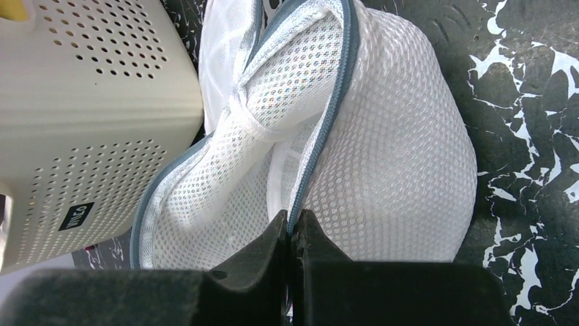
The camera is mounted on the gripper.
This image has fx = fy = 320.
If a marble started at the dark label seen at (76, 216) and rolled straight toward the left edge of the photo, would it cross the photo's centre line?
no
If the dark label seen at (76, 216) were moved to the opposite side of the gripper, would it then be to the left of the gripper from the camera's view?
no
